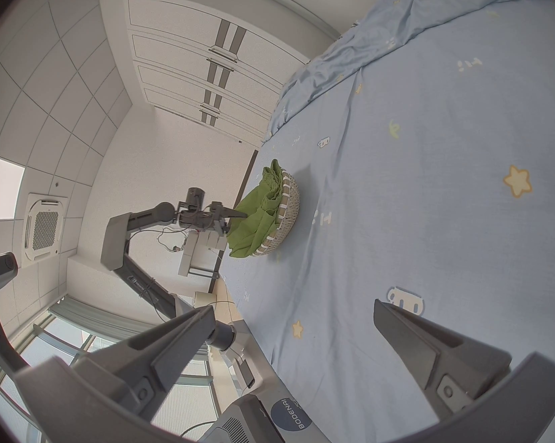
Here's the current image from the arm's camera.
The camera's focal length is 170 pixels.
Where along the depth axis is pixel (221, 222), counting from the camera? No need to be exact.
49 cm
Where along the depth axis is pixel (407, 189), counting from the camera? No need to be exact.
21 cm
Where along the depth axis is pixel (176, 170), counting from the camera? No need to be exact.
287 cm
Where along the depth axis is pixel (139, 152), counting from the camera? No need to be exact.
259 cm
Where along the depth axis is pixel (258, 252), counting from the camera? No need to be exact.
44 cm
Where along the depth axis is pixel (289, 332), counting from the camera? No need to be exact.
34 cm
